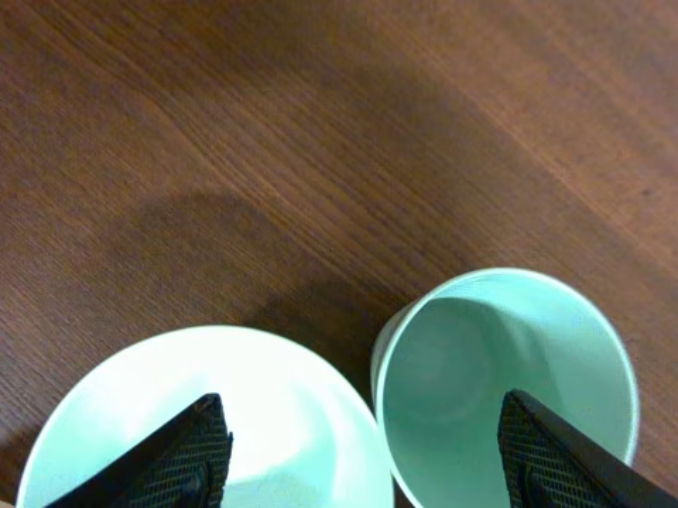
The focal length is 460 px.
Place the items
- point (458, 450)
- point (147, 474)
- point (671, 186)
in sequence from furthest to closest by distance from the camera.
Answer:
point (671, 186) → point (458, 450) → point (147, 474)

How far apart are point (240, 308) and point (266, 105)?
0.097 metres

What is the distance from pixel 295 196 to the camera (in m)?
0.218

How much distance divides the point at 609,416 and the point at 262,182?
0.167 metres

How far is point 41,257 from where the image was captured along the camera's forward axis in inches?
8.17

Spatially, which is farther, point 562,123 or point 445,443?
point 562,123

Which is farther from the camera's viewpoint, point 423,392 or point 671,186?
point 671,186

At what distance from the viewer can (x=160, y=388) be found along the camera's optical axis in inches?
7.63

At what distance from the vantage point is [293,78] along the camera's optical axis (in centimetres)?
22.5

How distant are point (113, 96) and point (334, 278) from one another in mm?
133

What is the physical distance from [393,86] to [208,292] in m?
0.134

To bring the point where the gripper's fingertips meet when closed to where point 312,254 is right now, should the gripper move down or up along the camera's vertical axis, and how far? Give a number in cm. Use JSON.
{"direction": "up", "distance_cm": 3.4}

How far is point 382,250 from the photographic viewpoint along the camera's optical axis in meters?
0.217

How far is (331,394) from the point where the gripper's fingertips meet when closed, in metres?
0.090

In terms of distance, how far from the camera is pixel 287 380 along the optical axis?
202 mm

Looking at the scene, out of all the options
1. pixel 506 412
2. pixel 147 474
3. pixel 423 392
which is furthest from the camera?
pixel 423 392

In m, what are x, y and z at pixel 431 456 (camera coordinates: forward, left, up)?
(0.181, -0.037, -0.081)

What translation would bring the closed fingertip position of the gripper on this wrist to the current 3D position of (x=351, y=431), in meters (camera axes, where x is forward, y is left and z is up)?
(0.091, 0.000, -0.038)

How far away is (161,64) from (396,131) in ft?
0.380

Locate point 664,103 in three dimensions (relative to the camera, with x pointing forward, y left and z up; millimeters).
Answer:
(237, -177, 82)

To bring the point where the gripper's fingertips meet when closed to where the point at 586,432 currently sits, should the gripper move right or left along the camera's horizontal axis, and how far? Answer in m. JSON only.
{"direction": "right", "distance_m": 0.072}

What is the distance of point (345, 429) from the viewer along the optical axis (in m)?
0.192

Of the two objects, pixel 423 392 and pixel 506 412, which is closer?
pixel 506 412

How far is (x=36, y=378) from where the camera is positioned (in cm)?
20.1

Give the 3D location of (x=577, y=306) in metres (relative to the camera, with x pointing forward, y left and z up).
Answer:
(0.133, -0.072, -0.016)

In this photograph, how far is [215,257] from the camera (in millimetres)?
212
